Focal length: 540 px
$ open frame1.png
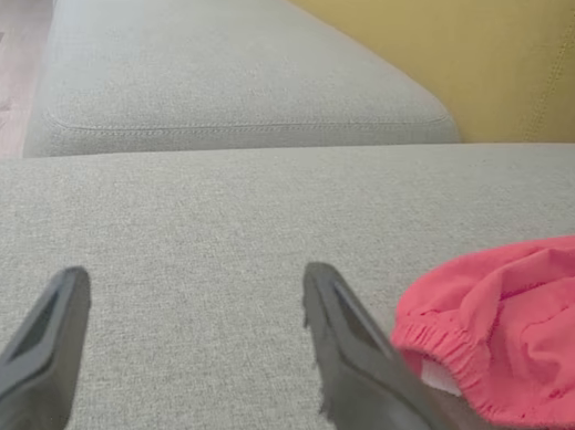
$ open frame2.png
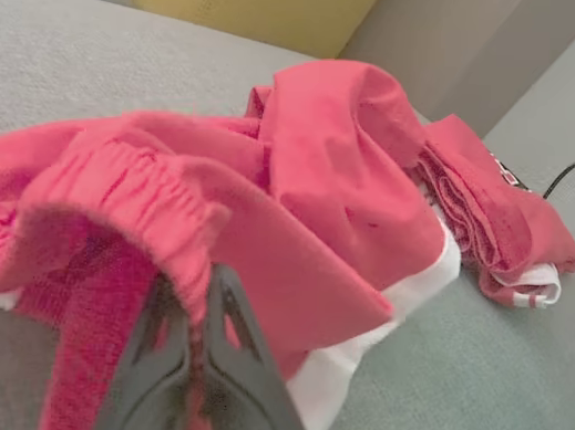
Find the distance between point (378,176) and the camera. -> 234 millimetres from the camera.
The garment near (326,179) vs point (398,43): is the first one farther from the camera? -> no
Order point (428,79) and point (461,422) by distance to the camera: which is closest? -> Point (461,422) is nearer the lens.
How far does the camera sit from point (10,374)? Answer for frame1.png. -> I'd say 72 millimetres.
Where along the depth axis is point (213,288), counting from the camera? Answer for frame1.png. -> Depth: 301 millimetres.
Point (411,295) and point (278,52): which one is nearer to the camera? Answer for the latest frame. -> It looks like point (411,295) is nearer.
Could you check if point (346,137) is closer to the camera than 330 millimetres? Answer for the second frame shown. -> yes
